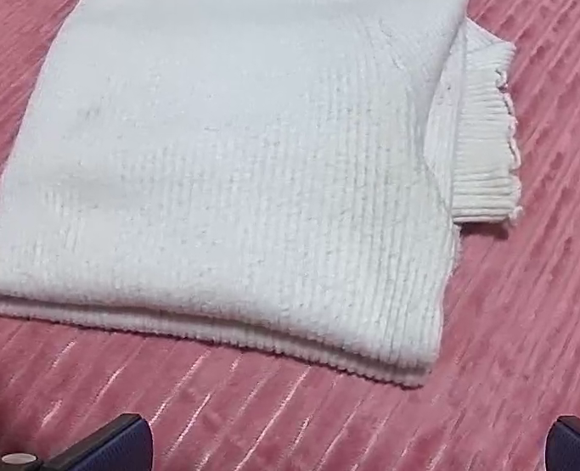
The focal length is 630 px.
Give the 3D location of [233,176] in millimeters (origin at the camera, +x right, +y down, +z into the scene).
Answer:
(-21, -22, 239)

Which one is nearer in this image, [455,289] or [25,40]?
[455,289]

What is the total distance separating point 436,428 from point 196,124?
0.153 m

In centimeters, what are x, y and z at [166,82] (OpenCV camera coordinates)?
(-5.4, -6.6, 26.4)

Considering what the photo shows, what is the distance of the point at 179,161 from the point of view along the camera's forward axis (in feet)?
0.791

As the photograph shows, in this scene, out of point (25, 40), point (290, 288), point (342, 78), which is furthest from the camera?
point (25, 40)

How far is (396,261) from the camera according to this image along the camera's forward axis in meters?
0.225

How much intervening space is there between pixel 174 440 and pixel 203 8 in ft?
0.673

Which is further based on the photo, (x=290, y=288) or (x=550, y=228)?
(x=550, y=228)

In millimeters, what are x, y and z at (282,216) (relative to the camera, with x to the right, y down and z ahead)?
(-3, -7, 232)

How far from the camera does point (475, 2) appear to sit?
1.142 ft

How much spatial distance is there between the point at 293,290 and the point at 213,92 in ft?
0.310

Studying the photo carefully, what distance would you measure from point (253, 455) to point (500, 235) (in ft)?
0.480

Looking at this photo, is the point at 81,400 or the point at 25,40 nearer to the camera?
the point at 81,400

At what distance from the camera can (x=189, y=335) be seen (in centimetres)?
24.6

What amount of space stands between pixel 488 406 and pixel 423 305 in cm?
5.6

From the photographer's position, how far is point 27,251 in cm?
23.5

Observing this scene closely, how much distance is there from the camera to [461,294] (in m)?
0.260

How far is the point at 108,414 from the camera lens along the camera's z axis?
23.3 centimetres

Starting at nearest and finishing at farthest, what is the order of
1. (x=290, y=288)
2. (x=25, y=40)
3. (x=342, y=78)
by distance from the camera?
1. (x=290, y=288)
2. (x=342, y=78)
3. (x=25, y=40)

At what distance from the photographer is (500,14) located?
345 mm

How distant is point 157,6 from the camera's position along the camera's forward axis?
302mm

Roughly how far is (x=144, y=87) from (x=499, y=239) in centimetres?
17.1
